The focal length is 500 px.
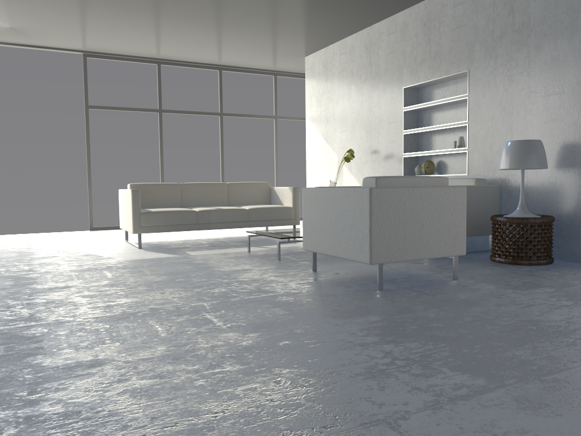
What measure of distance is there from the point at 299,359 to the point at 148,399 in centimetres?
54

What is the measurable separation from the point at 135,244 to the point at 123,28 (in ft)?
8.71

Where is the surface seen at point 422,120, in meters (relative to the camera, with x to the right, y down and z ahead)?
(1.48, -1.08, 5.60)

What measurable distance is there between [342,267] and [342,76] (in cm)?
362

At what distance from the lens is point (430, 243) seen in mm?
3042

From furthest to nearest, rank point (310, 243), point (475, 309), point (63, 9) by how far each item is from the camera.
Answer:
1. point (63, 9)
2. point (310, 243)
3. point (475, 309)

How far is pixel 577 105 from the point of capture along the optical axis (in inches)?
150

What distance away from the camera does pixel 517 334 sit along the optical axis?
2.04 meters

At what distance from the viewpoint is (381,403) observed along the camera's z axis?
1.41 meters

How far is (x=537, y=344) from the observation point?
6.25 ft

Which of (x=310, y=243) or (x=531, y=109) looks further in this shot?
(x=531, y=109)

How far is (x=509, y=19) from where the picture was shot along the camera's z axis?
4306mm

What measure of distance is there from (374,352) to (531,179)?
3007 mm

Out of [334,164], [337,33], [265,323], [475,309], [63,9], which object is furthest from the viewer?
[334,164]

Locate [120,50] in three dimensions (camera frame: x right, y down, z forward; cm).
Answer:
(-234, -231, 694)

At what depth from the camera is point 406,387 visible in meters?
1.52

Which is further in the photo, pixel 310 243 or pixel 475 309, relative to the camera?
pixel 310 243

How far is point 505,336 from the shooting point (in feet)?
6.57

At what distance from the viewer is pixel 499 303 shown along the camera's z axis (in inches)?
101

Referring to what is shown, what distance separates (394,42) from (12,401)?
5265 millimetres

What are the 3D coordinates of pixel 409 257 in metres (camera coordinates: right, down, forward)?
(0.71, 0.23, 2.97)

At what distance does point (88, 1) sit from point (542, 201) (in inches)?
185

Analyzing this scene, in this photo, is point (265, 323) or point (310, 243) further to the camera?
point (310, 243)
